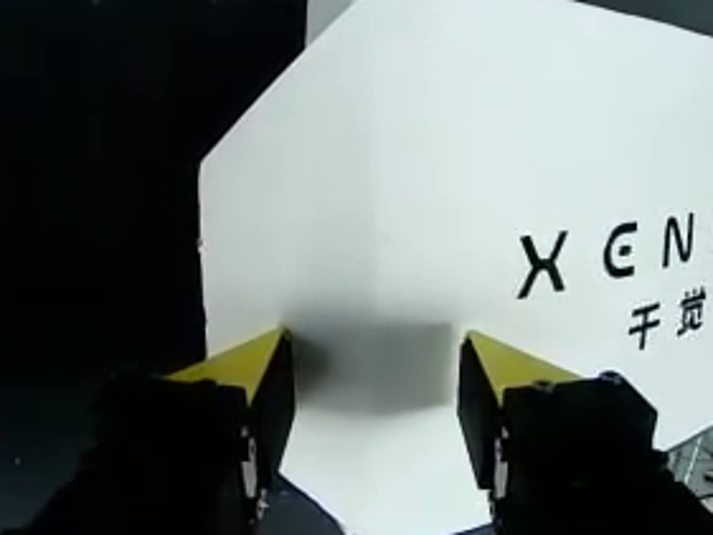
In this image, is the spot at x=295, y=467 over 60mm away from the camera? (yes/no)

Yes

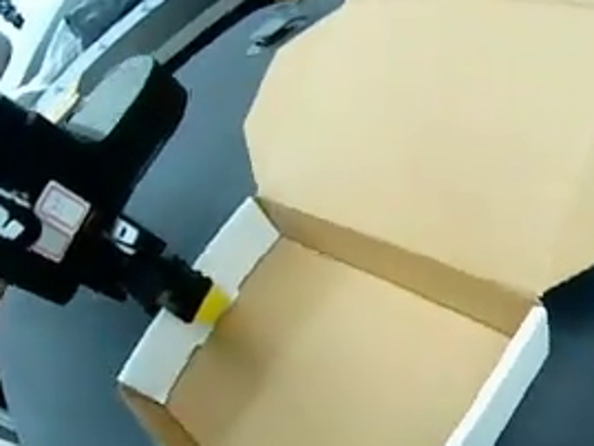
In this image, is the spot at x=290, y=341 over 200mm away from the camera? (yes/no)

Yes

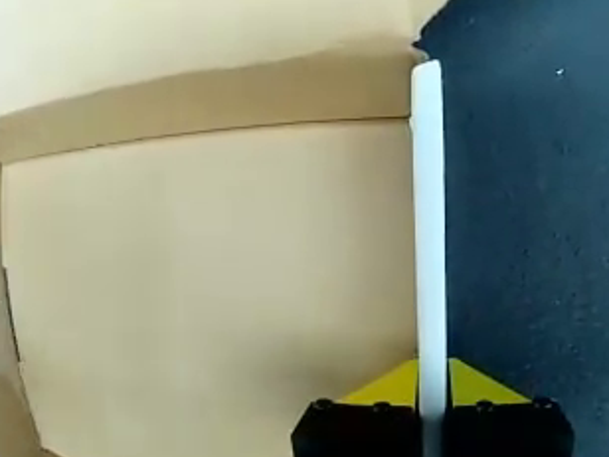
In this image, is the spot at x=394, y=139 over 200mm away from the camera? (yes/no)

No

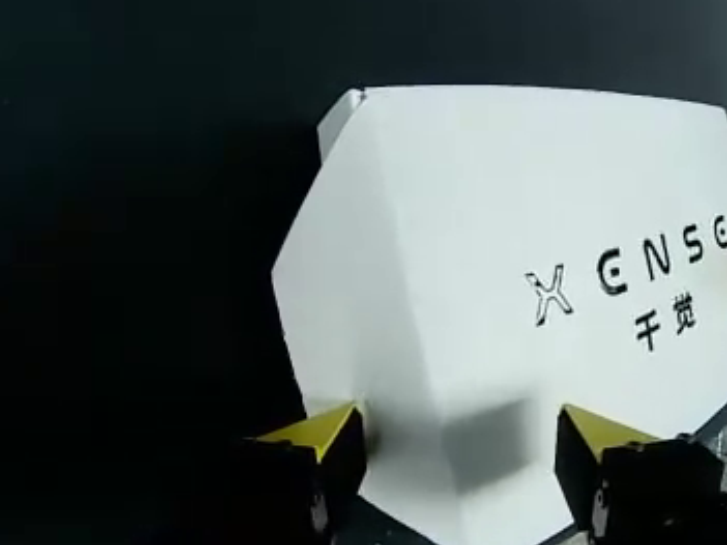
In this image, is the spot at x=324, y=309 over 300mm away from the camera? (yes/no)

No

